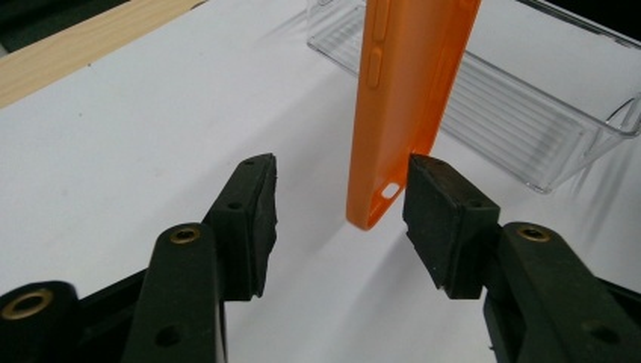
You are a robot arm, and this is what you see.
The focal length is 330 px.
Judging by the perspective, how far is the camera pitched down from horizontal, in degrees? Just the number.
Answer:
59
